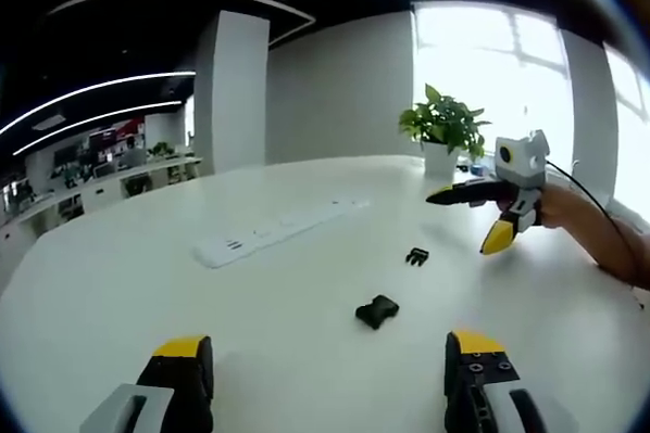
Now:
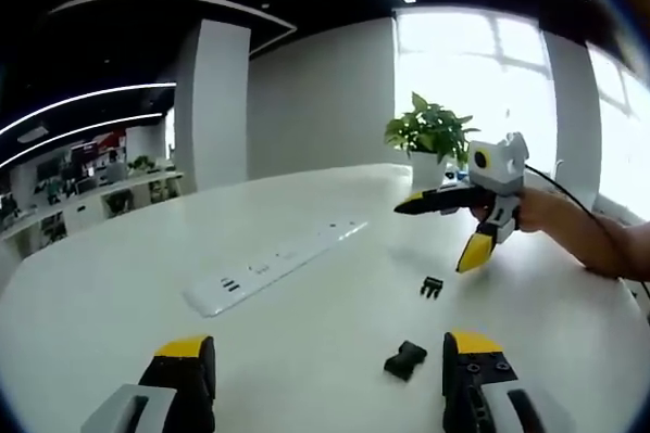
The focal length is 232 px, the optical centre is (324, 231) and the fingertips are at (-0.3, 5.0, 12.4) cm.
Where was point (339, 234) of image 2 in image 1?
[340, 210]
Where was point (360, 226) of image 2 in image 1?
[362, 205]
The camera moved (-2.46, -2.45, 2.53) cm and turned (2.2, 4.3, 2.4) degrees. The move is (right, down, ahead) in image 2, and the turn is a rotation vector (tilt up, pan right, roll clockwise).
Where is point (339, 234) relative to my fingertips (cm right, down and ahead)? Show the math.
Same point in image 1: (340, 210)
Lens distortion: small
Without the rotation = (340, 210) rotated by (-2.2, -4.3, -2.4) degrees = (322, 219)
Disparity in x = 322 − 339 = -17 px
Pixels from centre = 322 − 324 = -2 px
Depth = (focal length × move right − pixels from centre × move ahead) / disparity = (232 × (-2.46) − (-2) × 2.53) / (-17) = (-570.72 − (-5.06)) / (-17) = -565.66 / (-17) = 33.3 cm
Right of the camera = (x − centre x) × depth / focal length = (339 − 324) × 33.3 / 232 = 2.2 cm
Down from the camera = (y − centre y) × depth / focal length = (234 − 231) × 33.3 / 232 = 0.4 cm
From the fingertips = (right, down, depth) − fingertips = (2.2, 0.4, 33.3) − (-0.3, 5.0, 12.4) = (2.5, -4.6, 20.9) cm
Between the fingers? no
